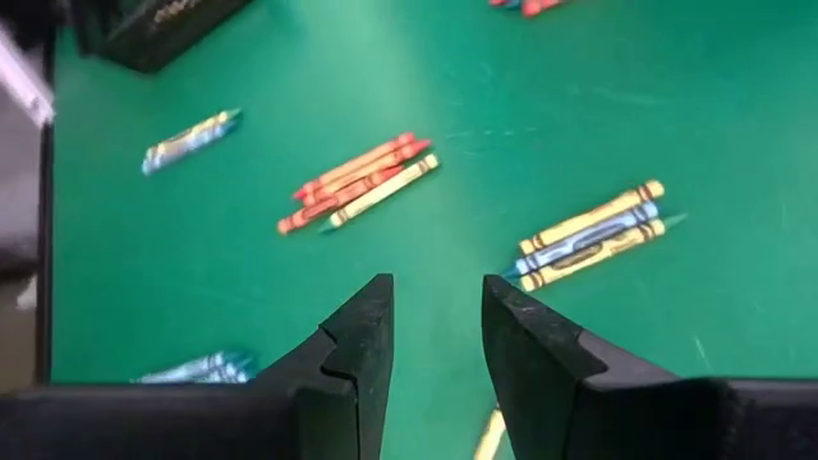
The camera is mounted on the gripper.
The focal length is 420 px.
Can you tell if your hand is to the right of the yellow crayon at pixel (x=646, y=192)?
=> No
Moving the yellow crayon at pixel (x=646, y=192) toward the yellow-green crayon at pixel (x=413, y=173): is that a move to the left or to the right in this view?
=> Left
